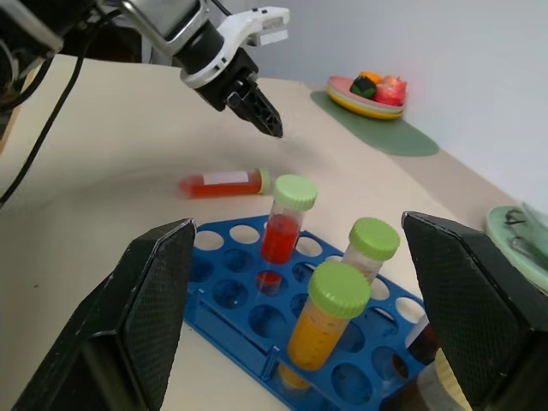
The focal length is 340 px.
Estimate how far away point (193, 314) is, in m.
0.265
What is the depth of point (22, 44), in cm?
24.4
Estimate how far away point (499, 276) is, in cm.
6.4
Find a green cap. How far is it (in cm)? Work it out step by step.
Location: (339, 290)
Edges: (312, 276), (366, 303)
Apparent span = sqrt((366 - 312)**2 + (303 - 276)**2) = 60 px
True span ~ 3.2 cm
Depth = focal length * true span / apparent span = 340 * 3.2 / 60 = 18.1 cm
